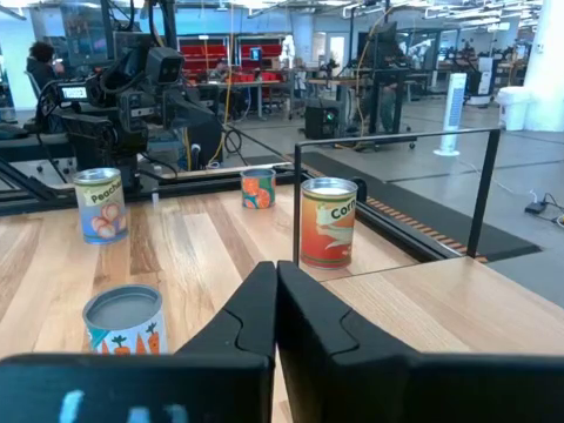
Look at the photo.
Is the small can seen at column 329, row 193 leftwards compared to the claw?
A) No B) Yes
A) No
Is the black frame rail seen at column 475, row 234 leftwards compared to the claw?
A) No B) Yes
A) No
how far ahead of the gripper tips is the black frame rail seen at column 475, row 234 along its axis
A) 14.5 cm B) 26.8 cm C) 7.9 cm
B) 26.8 cm
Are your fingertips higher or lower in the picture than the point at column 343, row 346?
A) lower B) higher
B) higher
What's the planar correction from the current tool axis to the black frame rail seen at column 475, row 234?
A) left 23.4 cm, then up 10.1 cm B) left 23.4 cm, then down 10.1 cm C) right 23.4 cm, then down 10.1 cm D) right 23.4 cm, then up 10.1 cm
C) right 23.4 cm, then down 10.1 cm
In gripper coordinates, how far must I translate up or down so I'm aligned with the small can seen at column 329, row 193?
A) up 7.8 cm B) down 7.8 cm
B) down 7.8 cm
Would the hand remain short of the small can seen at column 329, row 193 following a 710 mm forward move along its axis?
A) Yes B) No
B) No
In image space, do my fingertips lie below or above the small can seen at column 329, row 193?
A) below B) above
A) below
